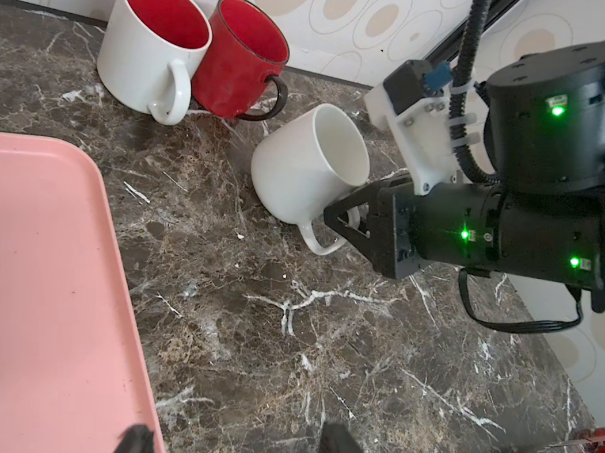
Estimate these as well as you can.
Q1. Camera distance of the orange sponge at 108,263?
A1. There isn't an orange sponge in this view.

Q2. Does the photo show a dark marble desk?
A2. yes

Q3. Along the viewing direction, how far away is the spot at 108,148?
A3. ~12.2 inches

